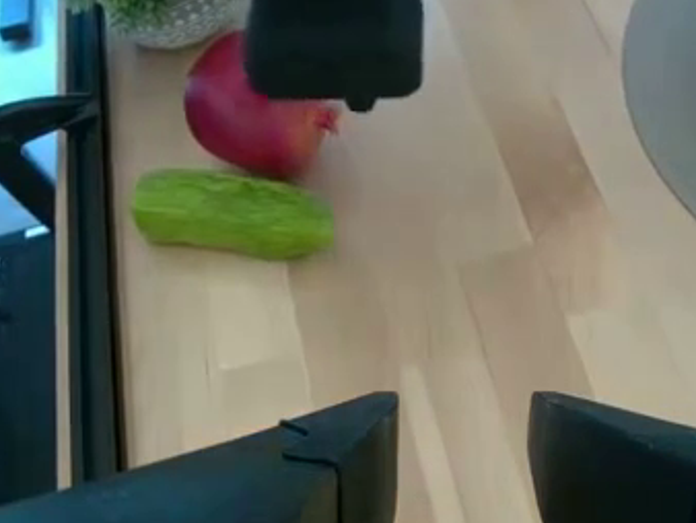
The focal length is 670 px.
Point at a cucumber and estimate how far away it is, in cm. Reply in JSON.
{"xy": [209, 208], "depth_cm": 38.0}
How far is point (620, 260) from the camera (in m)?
0.374
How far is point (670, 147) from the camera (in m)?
0.405
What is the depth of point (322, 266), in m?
0.389
